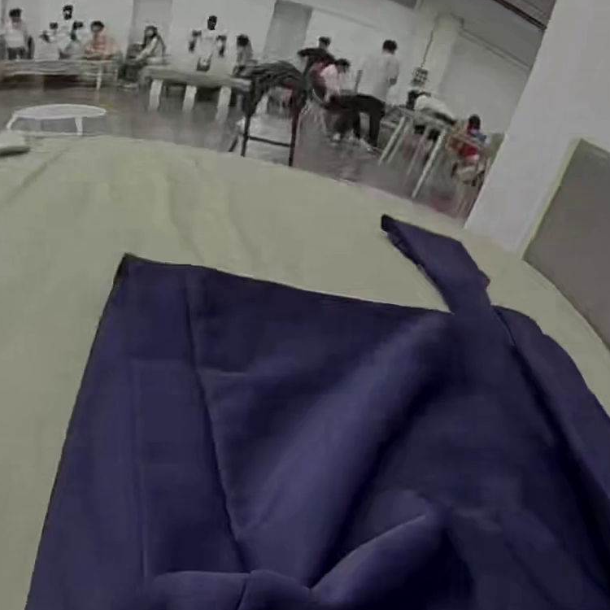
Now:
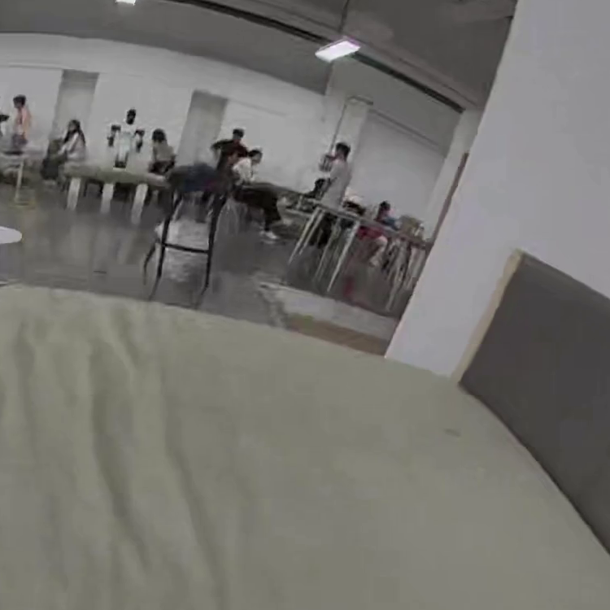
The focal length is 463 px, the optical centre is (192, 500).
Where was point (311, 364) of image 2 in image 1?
[371, 206]
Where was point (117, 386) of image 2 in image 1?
[190, 189]
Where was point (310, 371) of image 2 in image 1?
[369, 208]
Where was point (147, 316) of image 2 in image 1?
[221, 160]
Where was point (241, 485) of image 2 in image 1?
[290, 247]
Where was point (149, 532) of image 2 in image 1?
[208, 256]
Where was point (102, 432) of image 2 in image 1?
[175, 208]
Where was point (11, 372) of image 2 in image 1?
[100, 177]
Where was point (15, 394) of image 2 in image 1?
[103, 187]
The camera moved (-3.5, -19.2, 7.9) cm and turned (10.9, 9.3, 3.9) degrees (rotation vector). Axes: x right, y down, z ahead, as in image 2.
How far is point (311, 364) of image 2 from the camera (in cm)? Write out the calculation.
In image 1: (371, 206)
Lens distortion: too large to triangulate
Depth ≈ 81.1 cm
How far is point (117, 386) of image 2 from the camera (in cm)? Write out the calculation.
In image 1: (190, 189)
Lens distortion: too large to triangulate
Depth ≈ 56.8 cm
